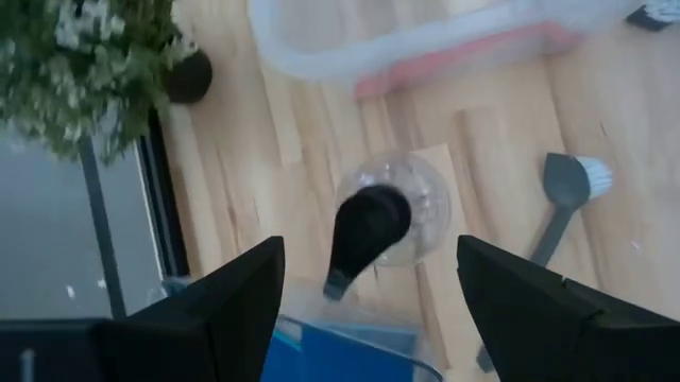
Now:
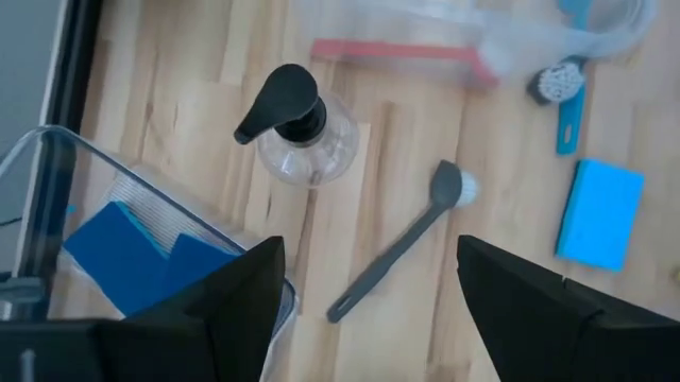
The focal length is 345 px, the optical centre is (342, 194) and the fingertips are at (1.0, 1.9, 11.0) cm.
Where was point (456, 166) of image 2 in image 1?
[569, 155]
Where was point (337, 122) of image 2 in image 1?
[415, 183]
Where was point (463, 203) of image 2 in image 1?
[598, 195]
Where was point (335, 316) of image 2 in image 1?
[486, 364]
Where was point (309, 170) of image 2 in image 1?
[411, 249]
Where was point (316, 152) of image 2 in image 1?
[413, 233]
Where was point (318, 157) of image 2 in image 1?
[416, 235]
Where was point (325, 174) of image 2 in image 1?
[428, 243]
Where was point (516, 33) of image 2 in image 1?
out of view
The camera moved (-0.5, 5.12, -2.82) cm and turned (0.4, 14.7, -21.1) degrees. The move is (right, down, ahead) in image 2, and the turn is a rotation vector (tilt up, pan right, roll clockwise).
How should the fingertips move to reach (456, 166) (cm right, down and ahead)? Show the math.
Same point in image 1: (569, 155)
Lens distortion: small
Without the rotation = (569, 155) rotated by (-0.4, -14.7, 21.1) degrees = (459, 221)
Disparity in y = 221 - 166 = 55 px
Pixels from centre = 221 - 194 = 27 px
Depth = (focal length * move down - pixels from centre * move ahead) / disparity = (345 * 5.12 - 27 * (-2.82)) / 55 = (1766.4 - (-76.14)) / 55 = 1842.54 / 55 = 33.5 cm
Right of the camera = (x - centre x) * depth / focal length = (456 - 342) * 33.5 / 345 = 11.1 cm
Down from the camera = (y - centre y) * depth / focal length = (166 - 194) * 33.5 / 345 = -2.7 cm
From the fingertips = (right, down, depth) - fingertips = (11.1, -2.7, 33.5) - (1.0, 1.9, 11.0) = (10.1, -4.6, 22.5) cm
Between the fingers? no
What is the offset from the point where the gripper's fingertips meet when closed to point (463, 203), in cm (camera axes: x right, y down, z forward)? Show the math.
Same point in image 1: (598, 195)
Lens distortion: small
Without the rotation = (598, 195) rotated by (-0.4, -14.7, 21.1) degrees = (467, 262)
Disparity in y = 262 - 203 = 59 px
Pixels from centre = 262 - 194 = 68 px
Depth = (focal length * move down - pixels from centre * move ahead) / disparity = (345 * 5.12 - 68 * (-2.82)) / 59 = (1766.4 - (-191.76)) / 59 = 1958.16 / 59 = 33.2 cm
Right of the camera = (x - centre x) * depth / focal length = (463 - 342) * 33.2 / 345 = 11.6 cm
Down from the camera = (y - centre y) * depth / focal length = (203 - 194) * 33.2 / 345 = 0.9 cm
From the fingertips = (right, down, depth) - fingertips = (11.6, 0.9, 33.2) - (1.0, 1.9, 11.0) = (10.6, -1.0, 22.2) cm
Between the fingers? no
